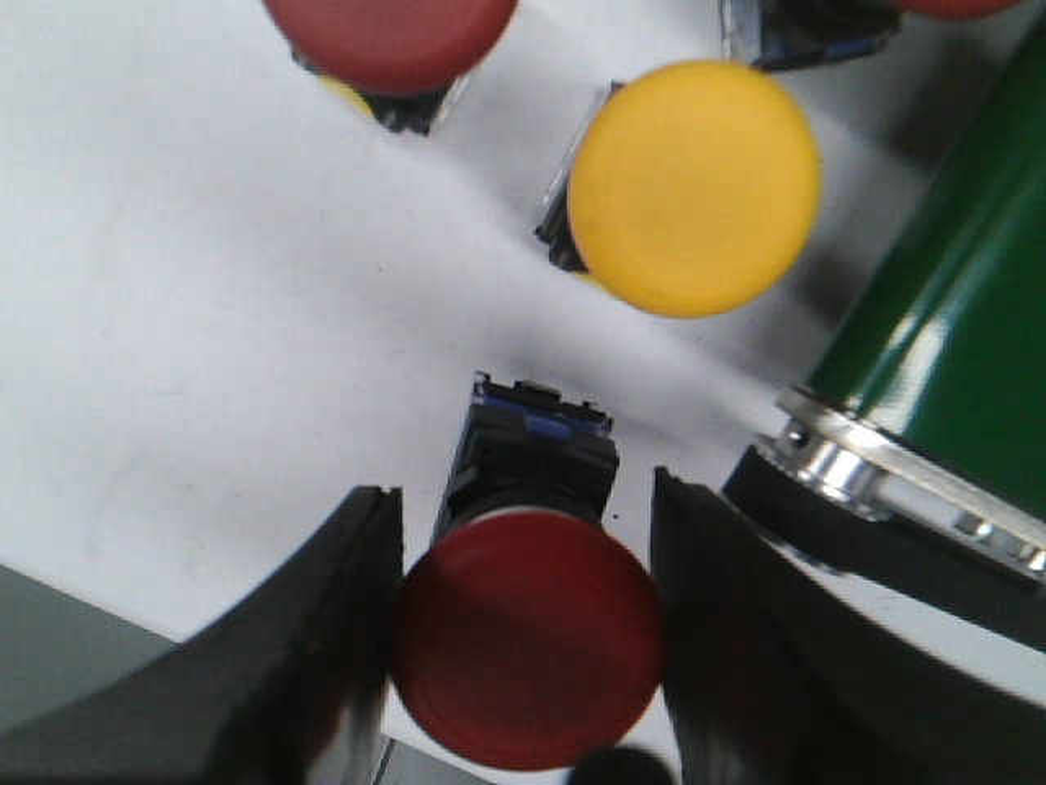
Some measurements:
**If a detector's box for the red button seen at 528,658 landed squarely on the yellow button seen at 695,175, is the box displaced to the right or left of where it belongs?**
right

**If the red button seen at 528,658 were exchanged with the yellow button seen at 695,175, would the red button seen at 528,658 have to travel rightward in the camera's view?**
yes

